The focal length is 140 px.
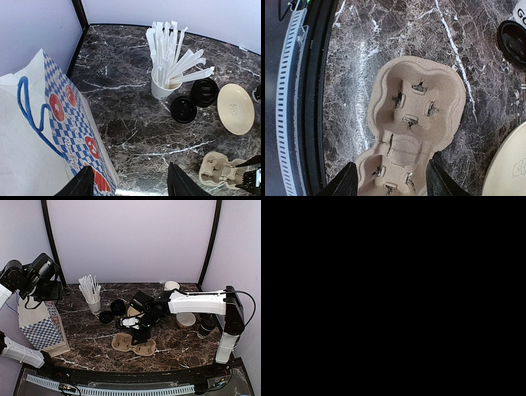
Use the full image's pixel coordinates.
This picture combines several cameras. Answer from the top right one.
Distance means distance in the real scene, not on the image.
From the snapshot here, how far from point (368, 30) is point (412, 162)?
0.203 metres

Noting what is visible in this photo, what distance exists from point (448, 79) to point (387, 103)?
0.077 meters

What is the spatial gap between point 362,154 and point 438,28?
21.2cm

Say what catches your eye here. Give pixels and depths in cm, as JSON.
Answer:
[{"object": "tan two-hole cup carrier", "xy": [416, 114], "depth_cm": 19.1}]

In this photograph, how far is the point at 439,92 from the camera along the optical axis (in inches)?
7.18

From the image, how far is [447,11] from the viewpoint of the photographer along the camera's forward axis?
195mm

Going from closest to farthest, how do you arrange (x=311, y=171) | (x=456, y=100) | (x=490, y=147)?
1. (x=456, y=100)
2. (x=490, y=147)
3. (x=311, y=171)

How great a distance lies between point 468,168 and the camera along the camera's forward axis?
0.581 feet

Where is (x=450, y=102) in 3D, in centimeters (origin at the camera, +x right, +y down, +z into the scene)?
(6.7, 0.4, 15.0)

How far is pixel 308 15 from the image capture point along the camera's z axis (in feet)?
0.739

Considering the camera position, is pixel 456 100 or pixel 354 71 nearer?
pixel 456 100

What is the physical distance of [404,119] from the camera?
0.192 m

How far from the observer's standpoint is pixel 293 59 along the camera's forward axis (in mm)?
220

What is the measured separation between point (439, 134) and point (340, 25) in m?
0.235

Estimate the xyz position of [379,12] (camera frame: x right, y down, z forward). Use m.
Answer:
(-0.021, -0.146, 0.208)

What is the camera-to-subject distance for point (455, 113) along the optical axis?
0.471 feet

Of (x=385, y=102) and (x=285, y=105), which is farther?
(x=285, y=105)

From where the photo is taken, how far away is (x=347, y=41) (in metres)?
0.210
